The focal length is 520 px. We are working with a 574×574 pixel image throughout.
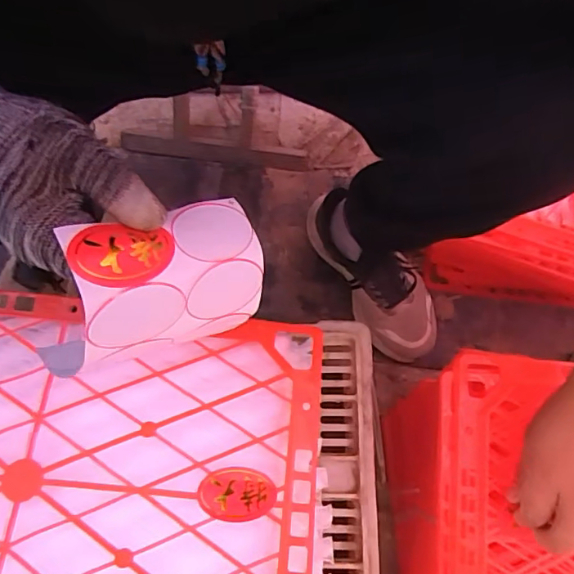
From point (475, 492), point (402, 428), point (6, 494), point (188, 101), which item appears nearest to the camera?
point (6, 494)

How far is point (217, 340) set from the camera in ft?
1.36

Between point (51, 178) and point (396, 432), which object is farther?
point (396, 432)

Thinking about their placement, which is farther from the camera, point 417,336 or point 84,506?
point 417,336

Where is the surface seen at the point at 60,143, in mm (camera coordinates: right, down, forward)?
(-115, -73, 262)

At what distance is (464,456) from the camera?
1.556 feet

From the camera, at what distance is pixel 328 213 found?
740 mm

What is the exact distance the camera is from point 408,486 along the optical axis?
64.5 cm

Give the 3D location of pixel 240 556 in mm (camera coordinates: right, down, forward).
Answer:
(-32, 184, 352)

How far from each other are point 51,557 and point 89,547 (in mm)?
25

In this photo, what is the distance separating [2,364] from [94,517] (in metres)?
0.15

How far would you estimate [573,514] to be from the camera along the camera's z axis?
1.328 feet

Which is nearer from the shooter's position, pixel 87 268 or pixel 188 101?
pixel 87 268

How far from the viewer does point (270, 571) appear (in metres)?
0.35

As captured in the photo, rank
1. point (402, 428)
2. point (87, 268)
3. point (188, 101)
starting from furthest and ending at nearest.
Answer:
point (188, 101) → point (402, 428) → point (87, 268)

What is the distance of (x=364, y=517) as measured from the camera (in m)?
0.48

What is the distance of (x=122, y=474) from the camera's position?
370 mm

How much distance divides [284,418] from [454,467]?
184 mm

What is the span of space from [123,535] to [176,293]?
186mm

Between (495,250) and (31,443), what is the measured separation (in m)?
0.57

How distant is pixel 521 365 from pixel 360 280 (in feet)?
0.92

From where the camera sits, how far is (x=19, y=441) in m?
0.38

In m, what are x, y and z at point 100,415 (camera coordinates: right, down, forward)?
(-0.145, 0.101, 0.402)
